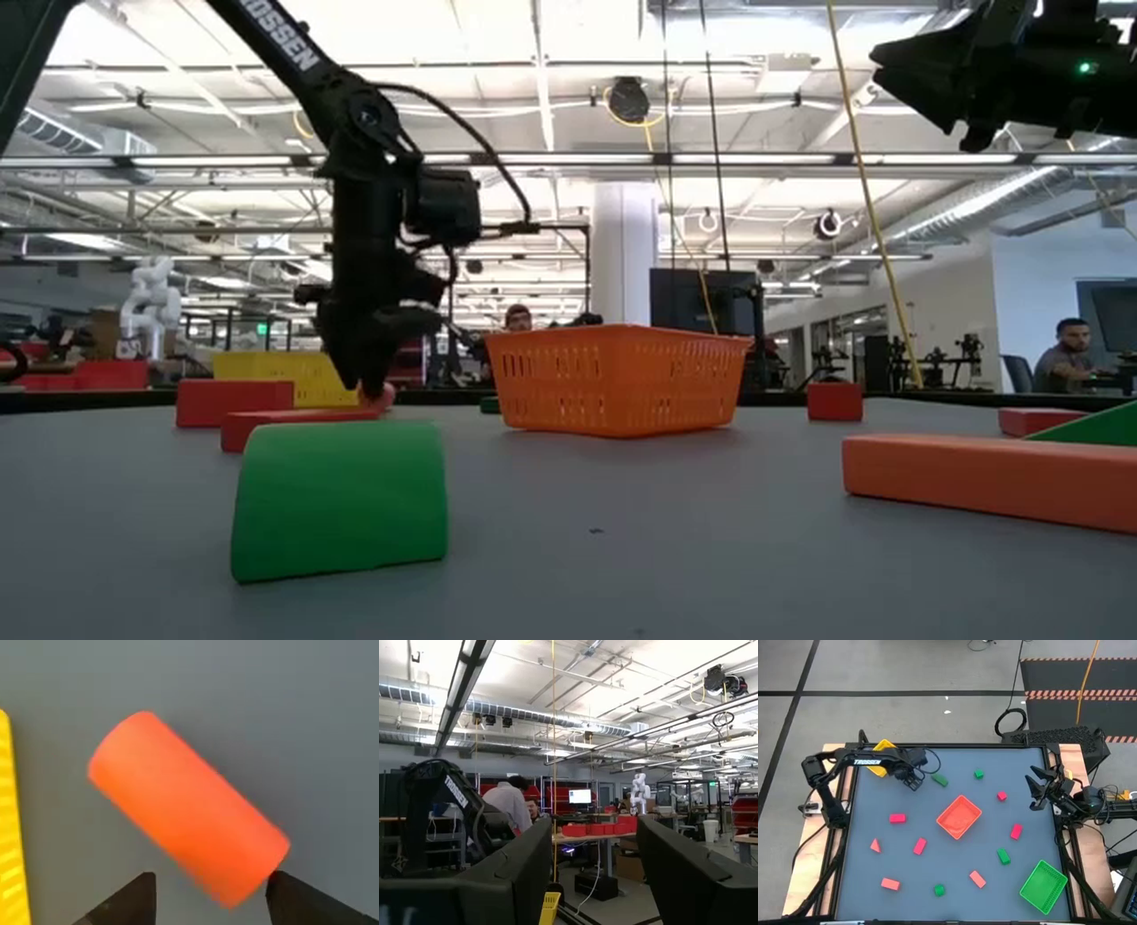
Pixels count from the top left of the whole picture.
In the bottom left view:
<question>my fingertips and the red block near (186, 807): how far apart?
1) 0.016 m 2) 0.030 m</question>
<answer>2)</answer>
